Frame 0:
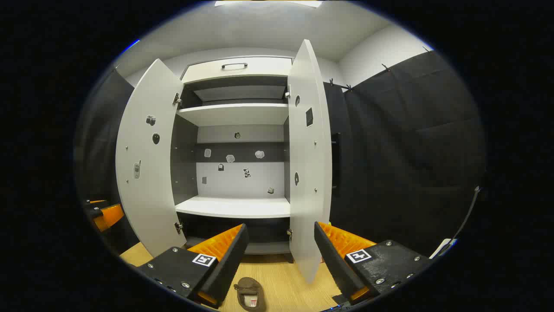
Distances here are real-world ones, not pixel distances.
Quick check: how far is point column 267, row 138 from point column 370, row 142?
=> ~828 millimeters
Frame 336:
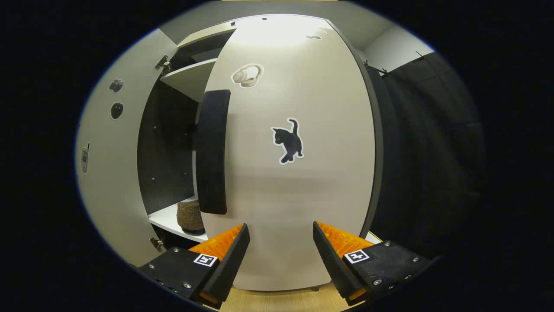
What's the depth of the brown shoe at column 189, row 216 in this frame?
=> ~231 millimeters
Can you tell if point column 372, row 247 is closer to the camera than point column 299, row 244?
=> yes
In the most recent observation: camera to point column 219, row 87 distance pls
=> ~154 millimeters
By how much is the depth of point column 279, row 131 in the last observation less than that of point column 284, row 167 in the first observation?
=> 603 millimeters
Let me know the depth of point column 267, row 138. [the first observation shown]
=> ~783 millimeters
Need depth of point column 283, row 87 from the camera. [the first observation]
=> ~629 millimeters
